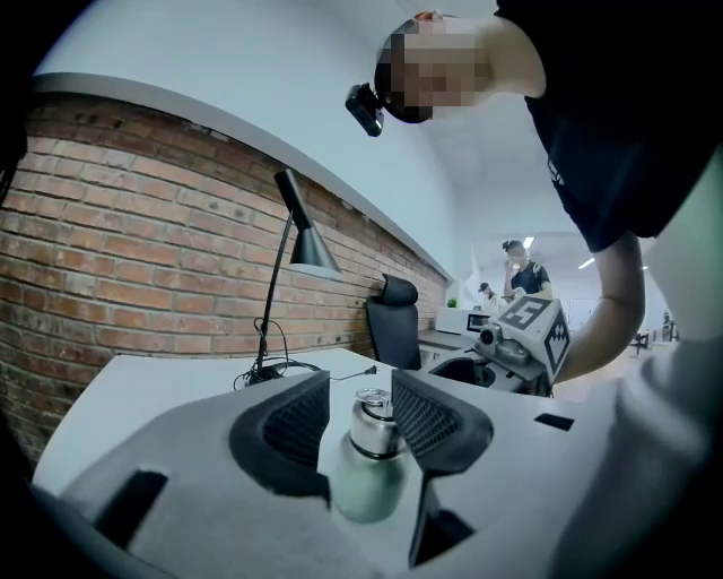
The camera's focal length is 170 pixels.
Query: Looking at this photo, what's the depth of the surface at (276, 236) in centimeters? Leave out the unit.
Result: 55.7
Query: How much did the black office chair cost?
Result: I can't tell the chair's price from the photo.
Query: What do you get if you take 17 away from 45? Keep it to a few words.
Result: You get 28.
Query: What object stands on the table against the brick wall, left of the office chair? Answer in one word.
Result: Lamp
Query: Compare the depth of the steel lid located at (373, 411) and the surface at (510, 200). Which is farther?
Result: surface at (510, 200)
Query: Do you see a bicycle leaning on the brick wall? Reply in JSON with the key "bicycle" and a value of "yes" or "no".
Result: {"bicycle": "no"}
